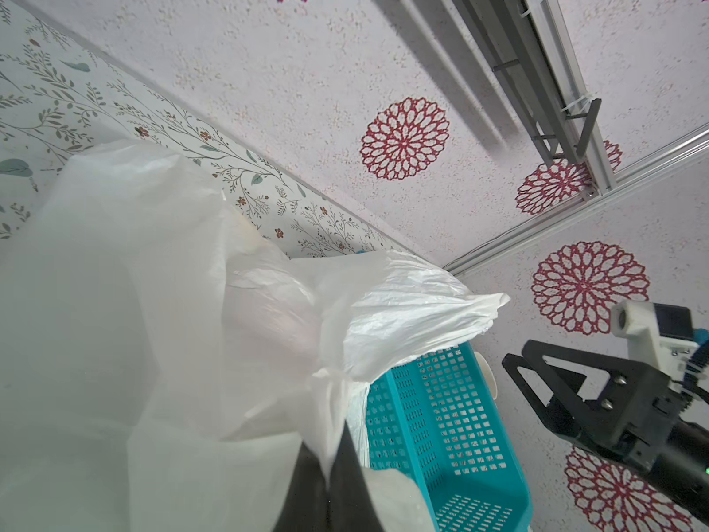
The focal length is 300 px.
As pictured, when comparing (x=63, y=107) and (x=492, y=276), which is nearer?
(x=63, y=107)

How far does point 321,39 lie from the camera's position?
1.404 feet

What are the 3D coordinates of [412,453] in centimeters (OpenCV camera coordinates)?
(5.8, 18.1, 31.1)

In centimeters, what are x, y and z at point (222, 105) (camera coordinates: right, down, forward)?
(-22.0, -24.8, 47.0)

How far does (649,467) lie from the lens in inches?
9.05

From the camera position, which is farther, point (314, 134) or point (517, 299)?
point (517, 299)

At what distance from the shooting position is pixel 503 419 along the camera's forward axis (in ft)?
2.539

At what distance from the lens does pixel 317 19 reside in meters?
0.408

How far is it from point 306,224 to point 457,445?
446 mm

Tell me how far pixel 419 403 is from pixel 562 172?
1.941ft

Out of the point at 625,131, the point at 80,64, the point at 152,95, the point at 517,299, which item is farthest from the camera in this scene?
the point at 517,299

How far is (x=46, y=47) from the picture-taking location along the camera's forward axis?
0.307 m

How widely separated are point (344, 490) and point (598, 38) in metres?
0.667

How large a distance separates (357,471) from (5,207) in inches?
13.52

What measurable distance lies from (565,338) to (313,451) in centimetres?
84.5

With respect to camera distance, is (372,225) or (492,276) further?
(492,276)

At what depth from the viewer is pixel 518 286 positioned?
0.848 metres

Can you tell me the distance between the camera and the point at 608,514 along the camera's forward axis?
2.029 ft

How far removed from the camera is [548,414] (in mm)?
335

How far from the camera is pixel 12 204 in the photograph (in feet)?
0.746

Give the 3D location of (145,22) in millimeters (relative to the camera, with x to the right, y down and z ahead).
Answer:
(-278, -303, 369)

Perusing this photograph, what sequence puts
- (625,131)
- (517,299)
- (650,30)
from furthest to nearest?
(517,299), (625,131), (650,30)

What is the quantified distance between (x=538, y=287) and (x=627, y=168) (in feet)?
1.001
